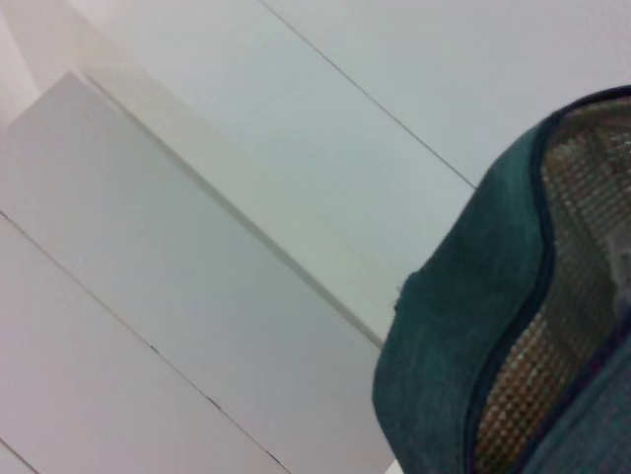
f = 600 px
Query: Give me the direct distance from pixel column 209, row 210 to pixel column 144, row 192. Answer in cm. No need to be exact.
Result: 16 centimeters.
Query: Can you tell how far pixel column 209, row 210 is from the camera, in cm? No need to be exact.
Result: 144 centimeters.
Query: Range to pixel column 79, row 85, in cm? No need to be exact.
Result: 147 centimeters.
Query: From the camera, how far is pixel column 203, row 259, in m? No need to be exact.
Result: 1.42 meters.
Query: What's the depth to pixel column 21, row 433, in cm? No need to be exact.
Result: 135 centimeters.
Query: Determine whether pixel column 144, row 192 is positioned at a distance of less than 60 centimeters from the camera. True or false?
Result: False.
